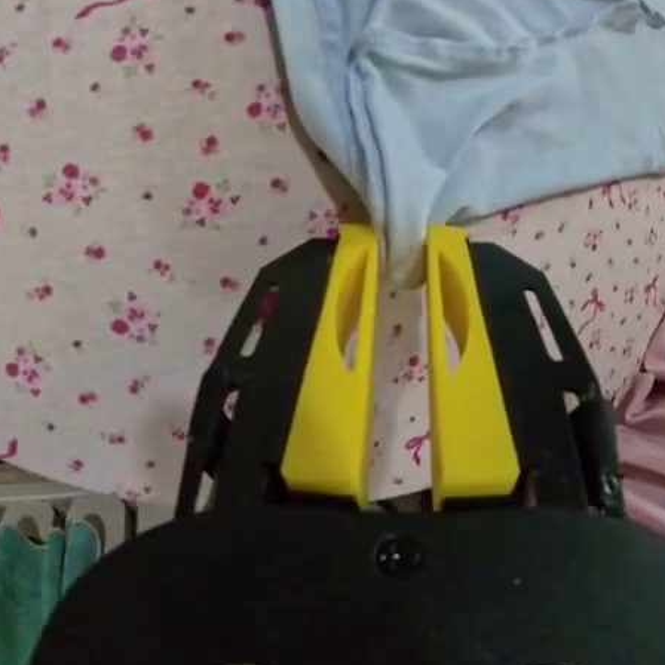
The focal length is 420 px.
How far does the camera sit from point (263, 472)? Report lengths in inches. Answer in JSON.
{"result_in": 2.8}

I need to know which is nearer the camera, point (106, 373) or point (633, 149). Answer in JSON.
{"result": "point (106, 373)"}

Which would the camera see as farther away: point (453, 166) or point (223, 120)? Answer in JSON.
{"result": "point (453, 166)"}

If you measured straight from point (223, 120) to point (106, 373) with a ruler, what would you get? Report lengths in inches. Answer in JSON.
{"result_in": 3.9}

